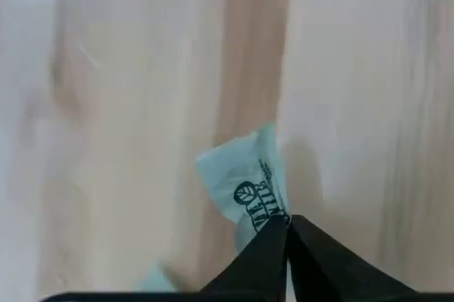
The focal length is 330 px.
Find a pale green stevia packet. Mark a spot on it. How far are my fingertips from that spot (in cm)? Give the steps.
Where the fingertips would meet: pixel (291, 230), depth ≈ 11.0 cm
Pale green stevia packet: pixel (240, 167), depth ≈ 12.9 cm
Ahead = object depth - fingertip depth = 12.9 - 11.0 = 1.9 cm
Right of the fingertips ≈ -1.8 cm
Down from the fingertips ≈ -2.2 cm
Straight-line distance = √(ahead² + right² + down²) = √(1.9² + (-1.8)² + (-2.2)²) = 3.4 cm
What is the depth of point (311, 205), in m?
0.125
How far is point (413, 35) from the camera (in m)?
0.113
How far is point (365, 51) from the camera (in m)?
0.118
